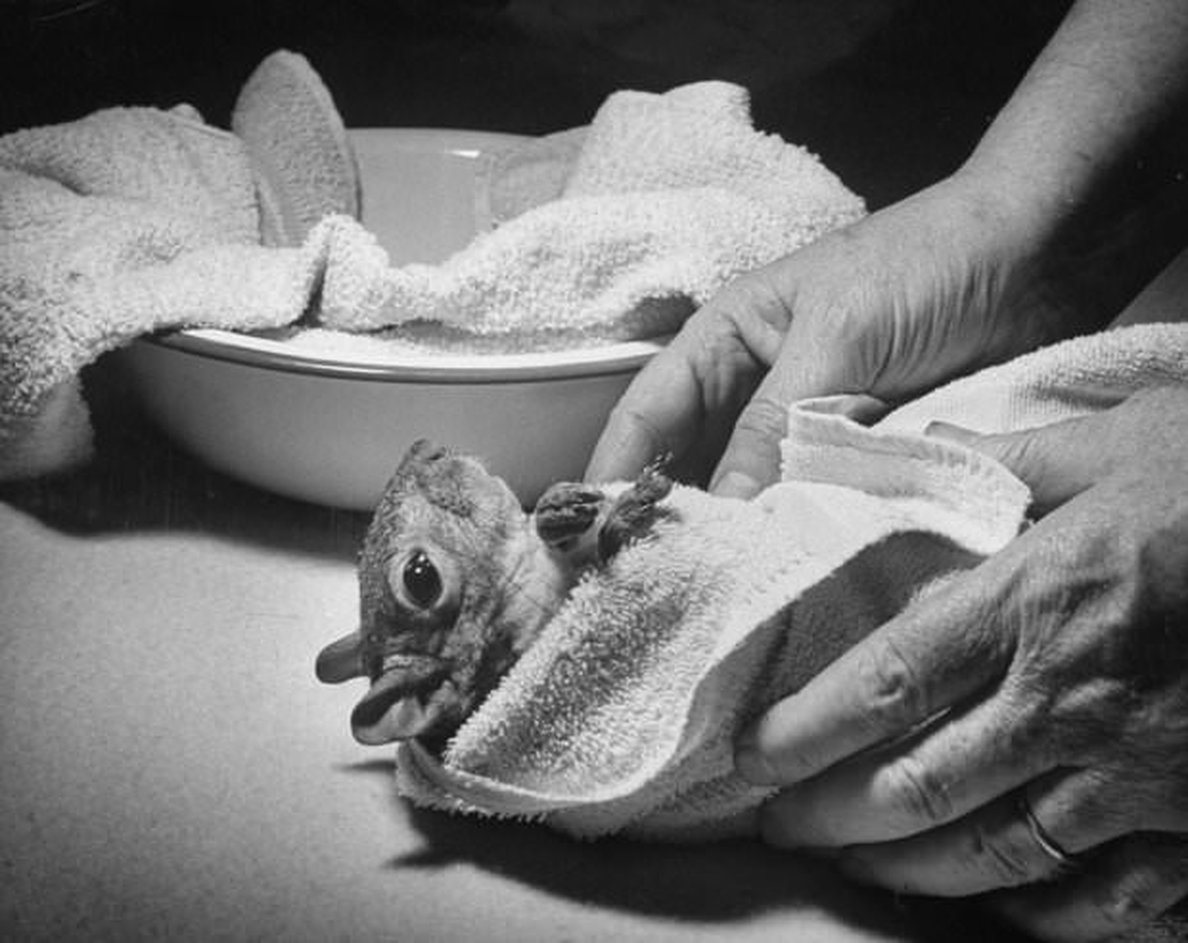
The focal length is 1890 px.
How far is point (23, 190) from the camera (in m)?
0.591
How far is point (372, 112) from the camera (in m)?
0.694
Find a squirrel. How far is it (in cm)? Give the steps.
Position in the image: (466, 585)
Edge pixels: (351, 715), (658, 466)
Span in pixels = sqrt((658 - 351)^2 + (715 - 466)^2) = 395 px
Real span: about 9.2 cm
Depth = focal length * real span / span in pixels = 1890 * 9.2 / 395 = 44.0 cm
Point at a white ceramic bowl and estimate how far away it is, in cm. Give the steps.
Position in the image: (370, 390)
Edge pixels: (148, 413), (658, 344)
Span in pixels = sqrt((658 - 148)^2 + (413 - 344)^2) = 515 px
Real span: about 14.7 cm
Depth = focal length * real span / span in pixels = 1890 * 14.7 / 515 = 53.9 cm
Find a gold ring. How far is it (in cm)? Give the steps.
Position in the image: (1045, 838)
Edge pixels: (1020, 790), (1068, 871)
Span in pixels = sqrt((1068 - 1020)^2 + (871 - 790)^2) = 94 px
Real span: about 2.2 cm
Depth = focal length * real span / span in pixels = 1890 * 2.2 / 94 = 44.2 cm
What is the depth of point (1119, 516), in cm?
42.5
